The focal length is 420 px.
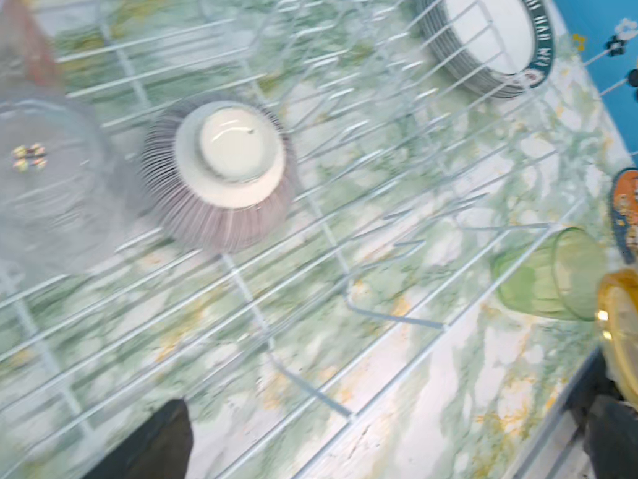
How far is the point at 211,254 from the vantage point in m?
0.34

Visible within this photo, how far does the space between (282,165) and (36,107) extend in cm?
13.8

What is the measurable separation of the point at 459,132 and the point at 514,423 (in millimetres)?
298

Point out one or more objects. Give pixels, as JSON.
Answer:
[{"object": "clear tumbler", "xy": [25, 178]}]

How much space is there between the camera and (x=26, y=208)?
0.21 meters

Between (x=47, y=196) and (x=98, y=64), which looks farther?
(x=98, y=64)

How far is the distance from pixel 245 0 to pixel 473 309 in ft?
1.20

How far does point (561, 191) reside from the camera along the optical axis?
0.51m

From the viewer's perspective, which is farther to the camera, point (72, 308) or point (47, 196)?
point (72, 308)

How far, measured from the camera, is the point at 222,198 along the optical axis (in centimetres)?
28.3

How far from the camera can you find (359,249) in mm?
392

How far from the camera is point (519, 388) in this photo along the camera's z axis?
0.43m

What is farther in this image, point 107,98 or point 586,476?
point 586,476

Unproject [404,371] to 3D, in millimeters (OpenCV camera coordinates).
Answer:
(58, 76, 271)

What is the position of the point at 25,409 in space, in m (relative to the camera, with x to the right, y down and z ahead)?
(-0.169, 0.090, 0.295)

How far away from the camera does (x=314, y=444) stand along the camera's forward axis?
0.35m

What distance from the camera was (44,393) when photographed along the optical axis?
300 mm

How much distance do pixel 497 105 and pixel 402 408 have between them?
35.3 centimetres
